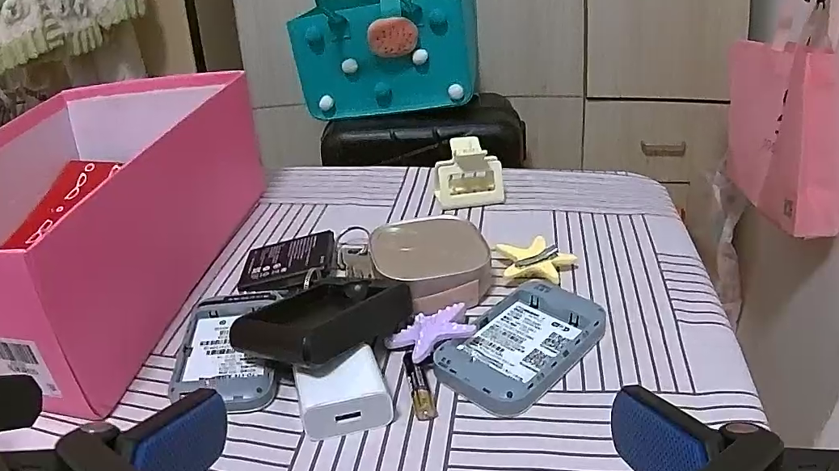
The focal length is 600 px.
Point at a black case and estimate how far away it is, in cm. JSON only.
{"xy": [320, 320], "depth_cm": 31.4}
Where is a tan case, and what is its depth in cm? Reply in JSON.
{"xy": [429, 254], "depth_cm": 37.0}
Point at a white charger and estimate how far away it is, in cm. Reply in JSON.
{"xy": [339, 392], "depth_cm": 27.7}
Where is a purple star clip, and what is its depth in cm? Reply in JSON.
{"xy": [433, 333], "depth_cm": 32.1}
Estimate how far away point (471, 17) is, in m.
1.027
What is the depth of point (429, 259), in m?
0.364
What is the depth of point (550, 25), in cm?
109.9
